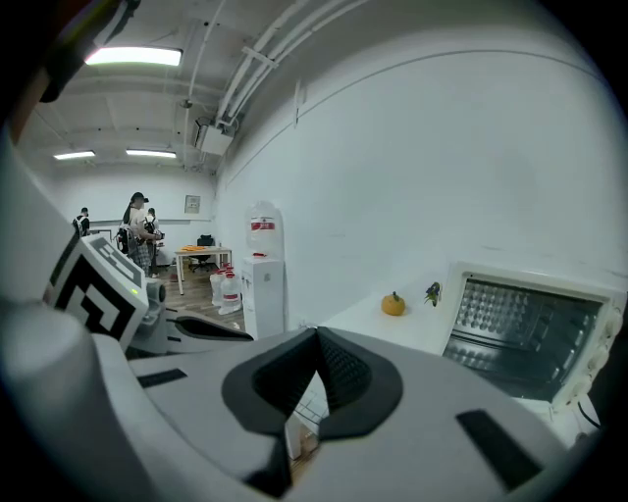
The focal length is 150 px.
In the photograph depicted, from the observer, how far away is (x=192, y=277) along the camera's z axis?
123.97 inches

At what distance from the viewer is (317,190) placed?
95.0 centimetres

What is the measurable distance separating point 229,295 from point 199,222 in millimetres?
3418

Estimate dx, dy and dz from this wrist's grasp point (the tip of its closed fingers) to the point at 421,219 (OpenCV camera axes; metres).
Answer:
(0.445, -0.201, 0.429)

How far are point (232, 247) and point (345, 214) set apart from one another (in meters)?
2.376

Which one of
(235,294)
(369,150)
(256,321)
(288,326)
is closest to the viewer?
(369,150)

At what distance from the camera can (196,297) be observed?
7.542 feet

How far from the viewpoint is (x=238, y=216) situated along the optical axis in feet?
6.976

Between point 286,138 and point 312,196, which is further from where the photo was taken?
point 286,138

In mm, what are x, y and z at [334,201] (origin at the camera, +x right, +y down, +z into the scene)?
(105, -319, 859)

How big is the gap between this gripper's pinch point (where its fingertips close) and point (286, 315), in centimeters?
132.5

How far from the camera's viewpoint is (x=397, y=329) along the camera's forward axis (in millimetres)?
436

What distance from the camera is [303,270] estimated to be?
1.081 m

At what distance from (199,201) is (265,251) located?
4.430 m

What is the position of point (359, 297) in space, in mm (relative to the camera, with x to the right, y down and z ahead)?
(230, 232, 761)

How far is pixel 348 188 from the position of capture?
780mm

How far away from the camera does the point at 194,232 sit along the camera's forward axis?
384.5 cm

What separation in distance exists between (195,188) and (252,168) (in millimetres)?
3532

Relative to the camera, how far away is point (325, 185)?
35.43 inches

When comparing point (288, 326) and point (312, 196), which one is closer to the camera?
point (312, 196)

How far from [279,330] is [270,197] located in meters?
1.321

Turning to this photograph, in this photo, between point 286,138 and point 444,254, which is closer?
point 444,254

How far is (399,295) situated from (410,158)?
62.9 centimetres

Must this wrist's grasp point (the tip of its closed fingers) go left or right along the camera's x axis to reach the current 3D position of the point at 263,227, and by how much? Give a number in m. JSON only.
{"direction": "left", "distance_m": 0.430}

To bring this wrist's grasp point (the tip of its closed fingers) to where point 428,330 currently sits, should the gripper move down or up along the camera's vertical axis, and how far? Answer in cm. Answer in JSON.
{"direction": "down", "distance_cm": 21.3}

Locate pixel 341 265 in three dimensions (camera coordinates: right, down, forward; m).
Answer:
(0.145, 0.062, 0.839)

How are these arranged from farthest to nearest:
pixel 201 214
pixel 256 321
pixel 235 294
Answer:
pixel 201 214 → pixel 235 294 → pixel 256 321
